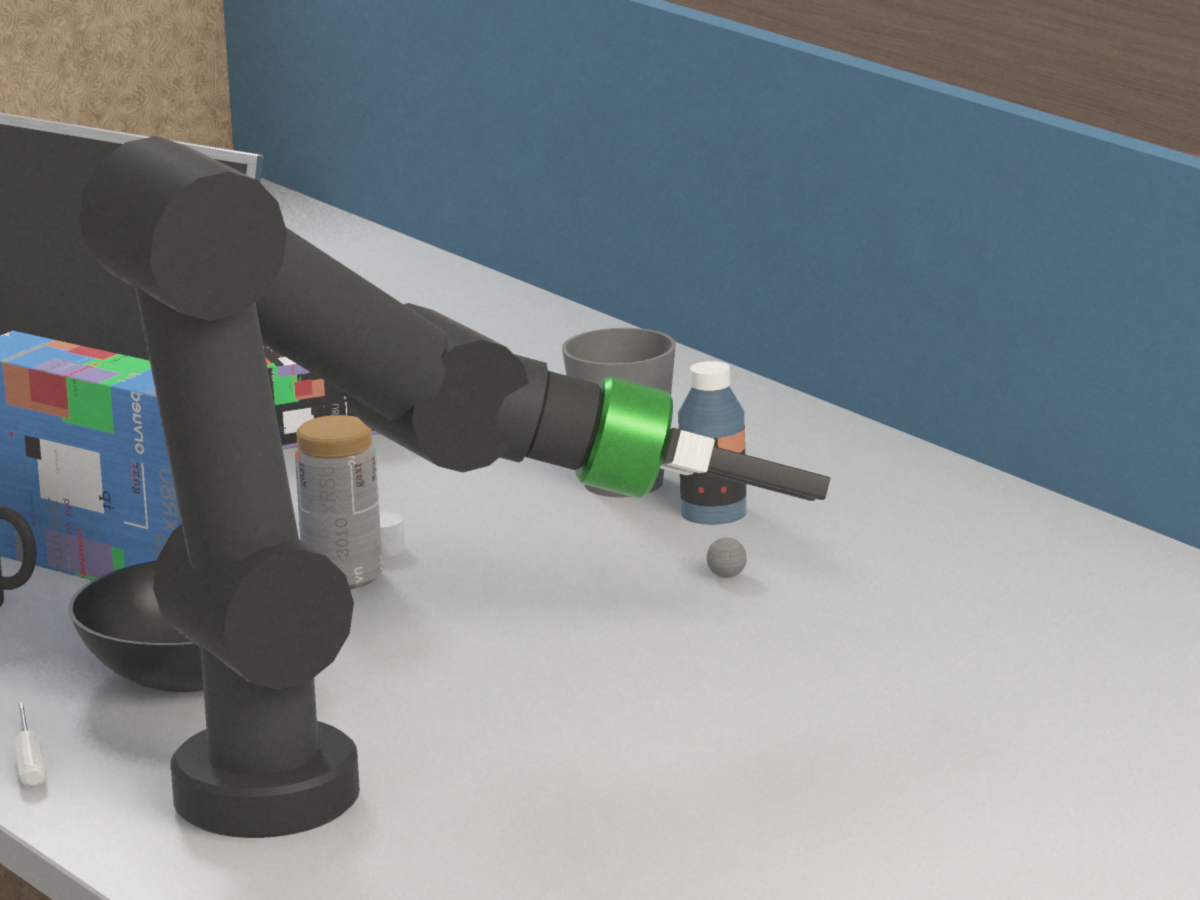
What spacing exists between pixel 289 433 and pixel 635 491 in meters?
0.563

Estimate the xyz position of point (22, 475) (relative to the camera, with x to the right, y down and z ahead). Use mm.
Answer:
(-433, 19, 3113)

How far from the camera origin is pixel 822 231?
3.370 meters

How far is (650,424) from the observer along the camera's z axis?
2845 mm

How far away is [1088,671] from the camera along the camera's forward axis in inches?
113.32

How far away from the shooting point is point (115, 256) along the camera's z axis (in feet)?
8.402

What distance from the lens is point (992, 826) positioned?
8.698ft

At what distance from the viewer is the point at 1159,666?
113.47 inches

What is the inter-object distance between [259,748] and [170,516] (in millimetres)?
395

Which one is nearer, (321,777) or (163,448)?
(321,777)

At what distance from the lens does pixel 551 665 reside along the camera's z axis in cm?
292.1

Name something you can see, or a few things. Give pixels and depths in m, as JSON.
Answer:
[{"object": "ball", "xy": [726, 557], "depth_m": 3.047}, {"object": "bottle", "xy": [727, 429], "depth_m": 3.143}]

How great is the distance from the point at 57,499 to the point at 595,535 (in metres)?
0.406

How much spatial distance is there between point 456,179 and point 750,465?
0.997 meters

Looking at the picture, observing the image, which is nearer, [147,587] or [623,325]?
[147,587]

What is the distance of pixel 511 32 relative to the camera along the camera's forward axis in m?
3.673

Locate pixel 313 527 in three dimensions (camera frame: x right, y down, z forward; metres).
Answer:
(-0.210, 0.057, 3.051)
